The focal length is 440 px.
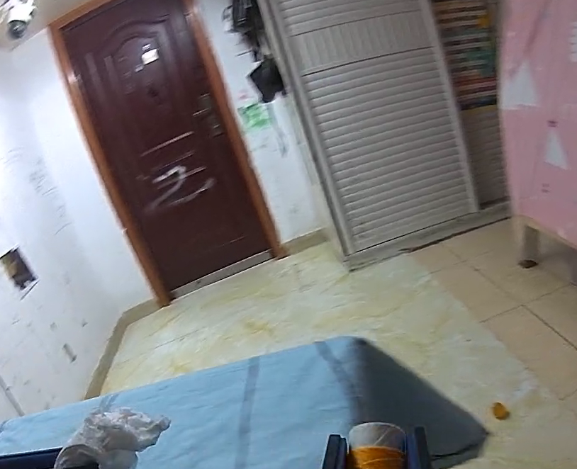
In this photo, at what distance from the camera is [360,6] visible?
6.186ft

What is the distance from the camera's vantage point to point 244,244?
9.212ft

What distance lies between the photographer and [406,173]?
7.011 ft

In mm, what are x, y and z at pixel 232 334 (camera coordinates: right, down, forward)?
(-277, 473, 2079)

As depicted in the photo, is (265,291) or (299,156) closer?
(265,291)

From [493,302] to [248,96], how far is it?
179.5 centimetres

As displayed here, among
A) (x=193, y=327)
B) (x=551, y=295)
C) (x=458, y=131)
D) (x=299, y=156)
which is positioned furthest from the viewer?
(x=299, y=156)

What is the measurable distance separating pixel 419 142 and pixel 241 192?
1133mm

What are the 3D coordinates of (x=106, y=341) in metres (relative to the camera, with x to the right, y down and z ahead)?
(-1.111, 0.574, 2.407)

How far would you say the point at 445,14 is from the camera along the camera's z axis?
196.3 cm

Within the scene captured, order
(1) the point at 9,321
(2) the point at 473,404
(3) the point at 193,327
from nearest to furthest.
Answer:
(2) the point at 473,404 → (1) the point at 9,321 → (3) the point at 193,327

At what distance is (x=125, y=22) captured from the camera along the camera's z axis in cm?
234.6

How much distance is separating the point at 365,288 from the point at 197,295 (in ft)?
3.887

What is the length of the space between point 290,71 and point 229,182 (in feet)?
3.091

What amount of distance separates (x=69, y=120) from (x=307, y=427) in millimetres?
2713

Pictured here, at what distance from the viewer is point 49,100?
2353mm

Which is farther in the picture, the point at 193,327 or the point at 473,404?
the point at 193,327

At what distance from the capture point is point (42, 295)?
6.345ft

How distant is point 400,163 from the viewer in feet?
6.961

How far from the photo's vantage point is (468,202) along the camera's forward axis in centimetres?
221.3

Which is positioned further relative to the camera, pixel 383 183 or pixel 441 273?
pixel 383 183

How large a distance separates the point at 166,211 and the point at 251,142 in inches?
26.22

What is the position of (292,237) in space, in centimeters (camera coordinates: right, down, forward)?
(2.5, 2.0, 281.9)
